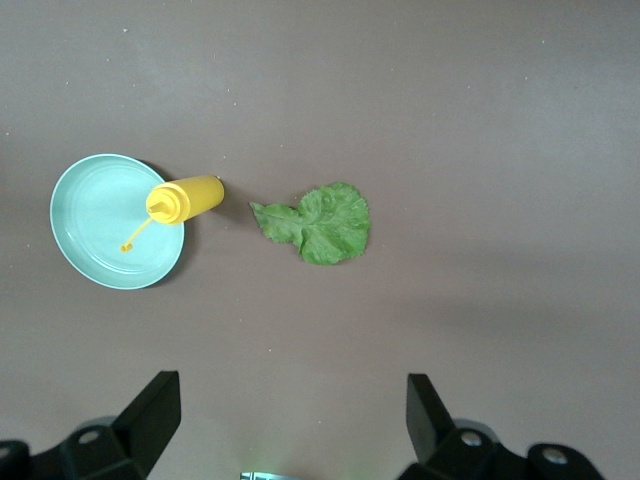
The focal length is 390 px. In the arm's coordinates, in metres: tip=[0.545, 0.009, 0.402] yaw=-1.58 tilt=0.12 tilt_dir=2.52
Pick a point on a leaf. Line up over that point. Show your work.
Leaf: at (327, 227)
Going straight down, the gripper lands at: (331, 225)
Offset right in the picture ≈ -0.005 m
Offset up in the picture ≈ -0.002 m
Picture right, in the arm's axes = (cos(yaw), sin(yaw)) = (cos(-1.58), sin(-1.58)) = (-0.009, -1.000)
Picture up, in the arm's axes = (-sin(yaw), cos(yaw)) = (1.000, -0.009)
Move = offset right × picture right + offset up × picture up = -0.005 × (-0.009, -1.000) + (-0.002) × (1.000, -0.009) = (-0.002, 0.005) m
Goal = tip + move = (0.545, 0.009) + (-0.002, 0.005) = (0.543, 0.014) m
Distance to move = √((-0.002)² + 0.005²) = 0.005 m
Lined up before the move (within 0.02 m)? 0.005 < 0.02, so yes
